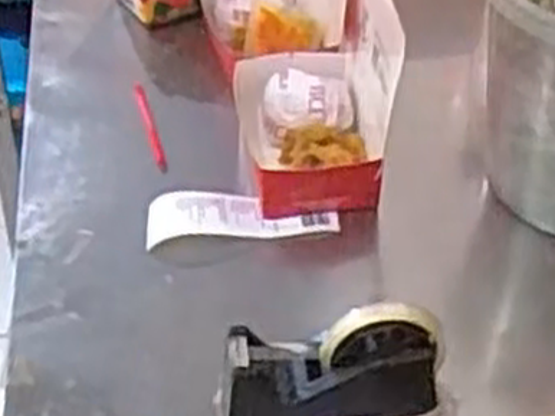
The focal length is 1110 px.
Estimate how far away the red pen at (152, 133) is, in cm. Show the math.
Edges: (137, 83), (163, 172)
Actual size parallel to the image plane ≈ 9.3 cm
Size in the image = √((163 - 137)² + (172 - 83)²) = 93 px
Depth = focal length · actual size / size in the image = 1110 · 9.3 / 93 = 111.0 cm
